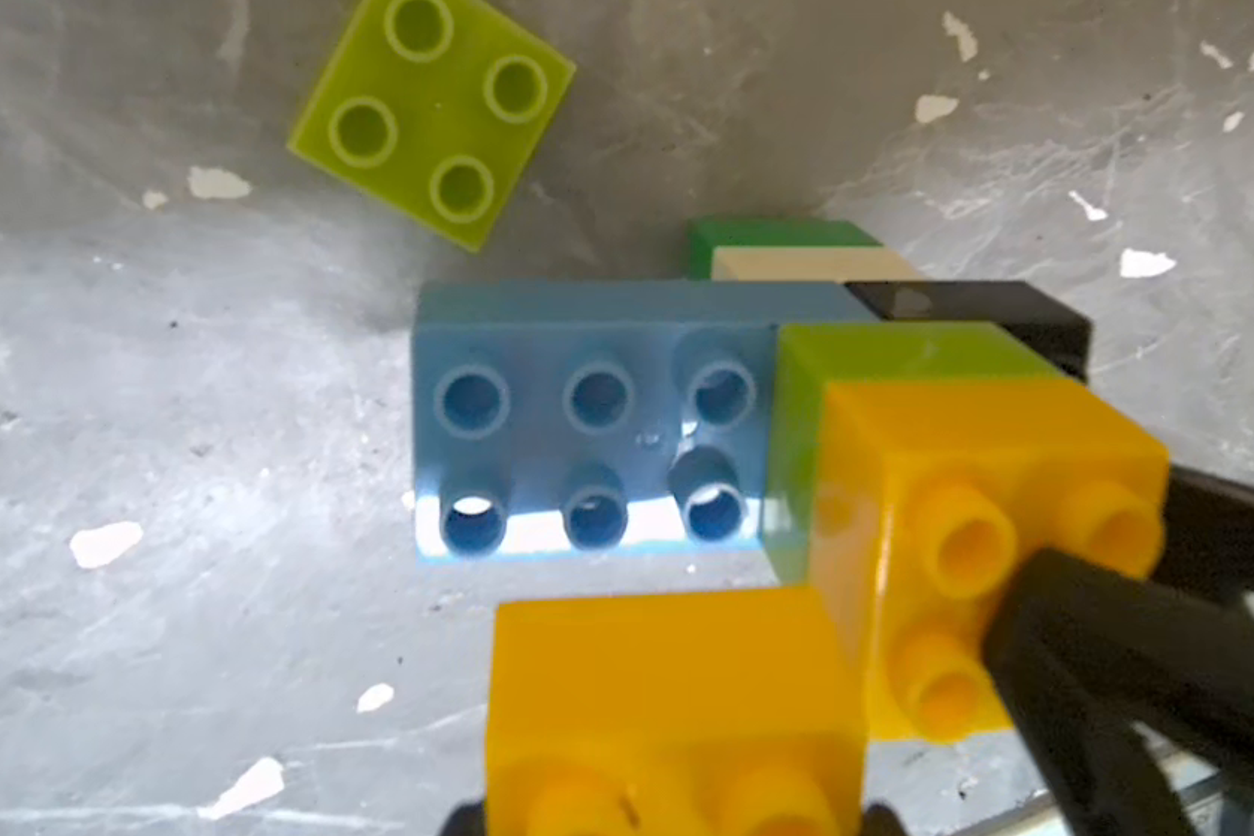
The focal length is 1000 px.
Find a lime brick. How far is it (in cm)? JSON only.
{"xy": [438, 88], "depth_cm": 14.7}
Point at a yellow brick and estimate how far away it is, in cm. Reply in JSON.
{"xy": [677, 712], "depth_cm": 8.5}
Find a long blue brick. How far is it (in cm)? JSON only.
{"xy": [588, 388], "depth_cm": 13.9}
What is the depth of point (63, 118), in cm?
14.8
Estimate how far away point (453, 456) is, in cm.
13.7
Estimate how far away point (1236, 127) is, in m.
0.229
